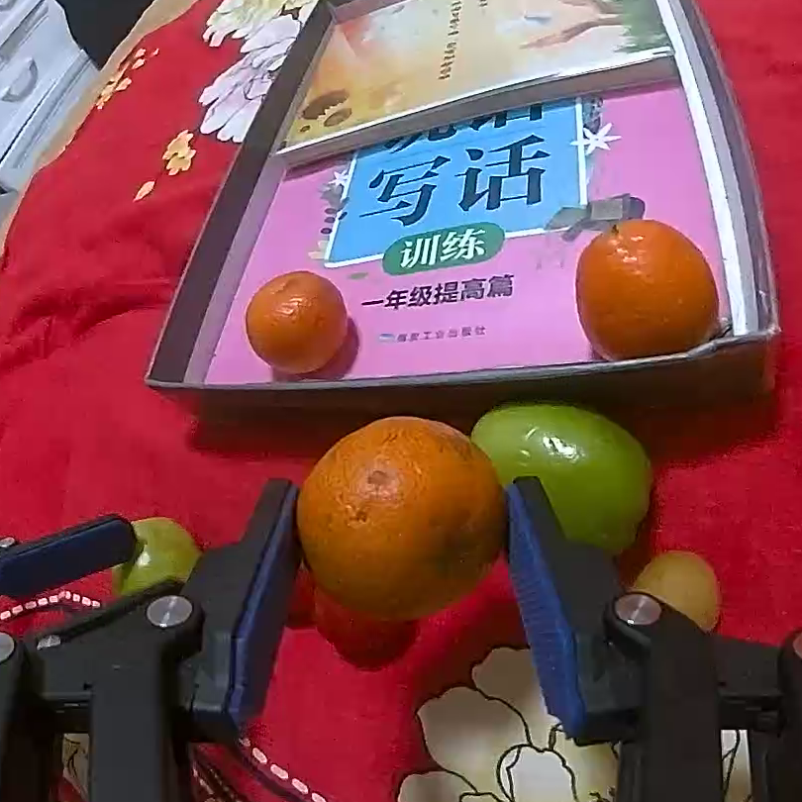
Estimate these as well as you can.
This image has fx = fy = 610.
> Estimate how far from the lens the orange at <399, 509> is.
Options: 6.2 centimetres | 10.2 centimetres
10.2 centimetres
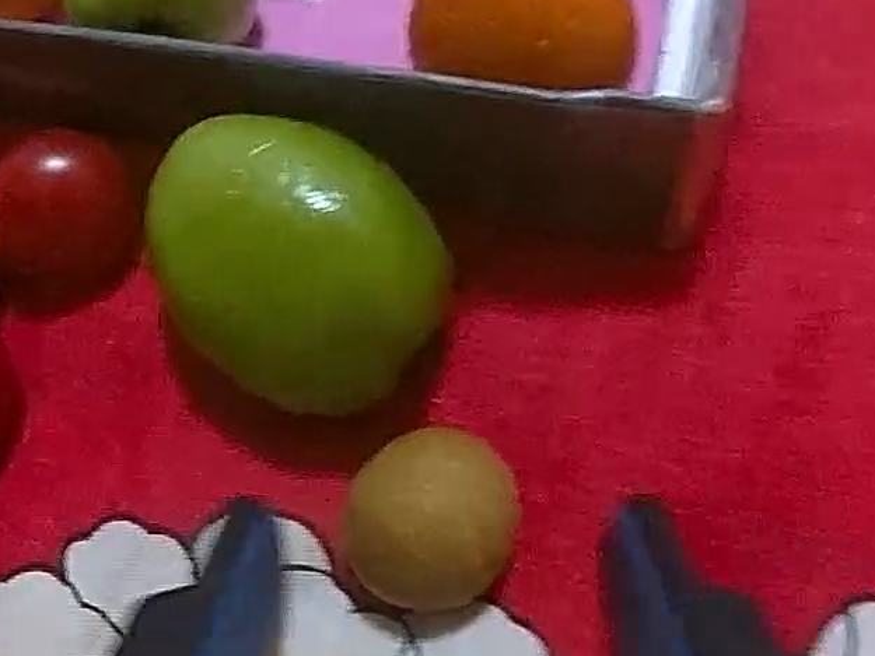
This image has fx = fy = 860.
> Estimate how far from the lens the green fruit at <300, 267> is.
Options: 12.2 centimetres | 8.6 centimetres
12.2 centimetres
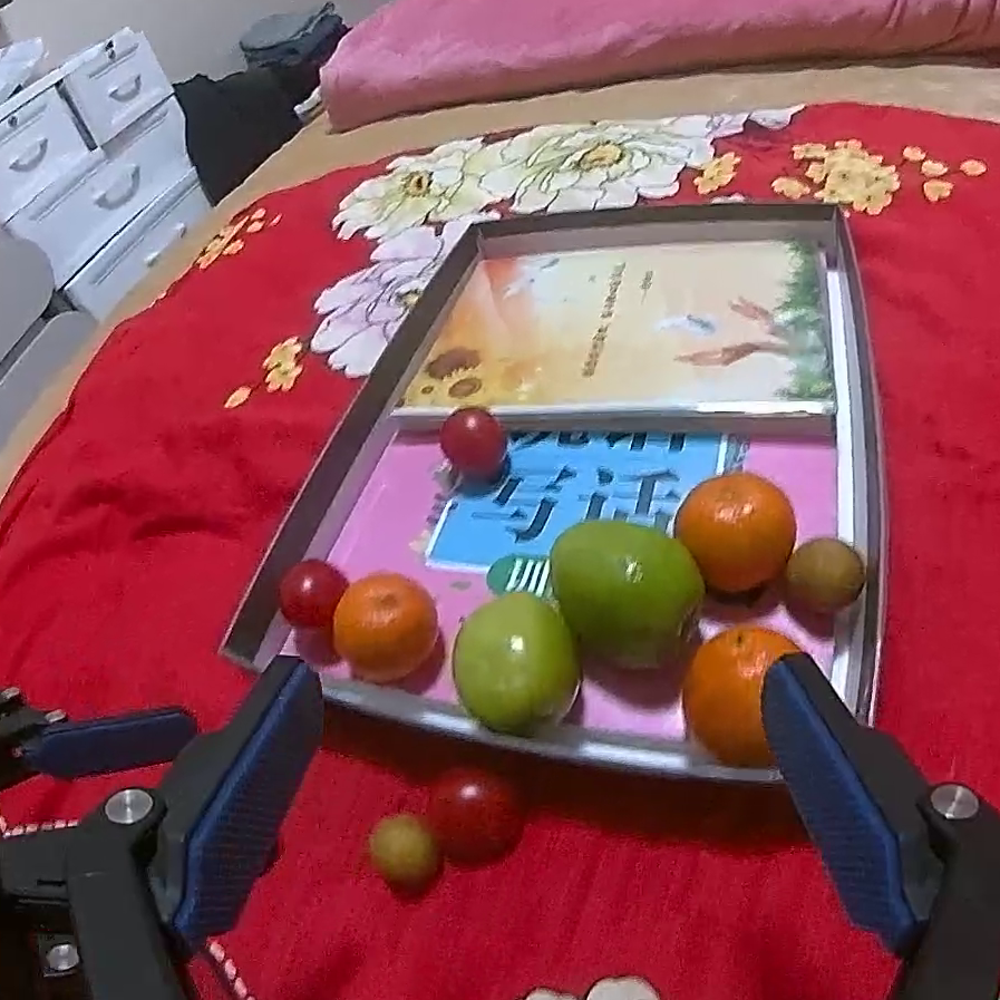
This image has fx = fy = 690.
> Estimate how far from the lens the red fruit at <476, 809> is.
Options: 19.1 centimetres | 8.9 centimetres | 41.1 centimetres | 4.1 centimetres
19.1 centimetres
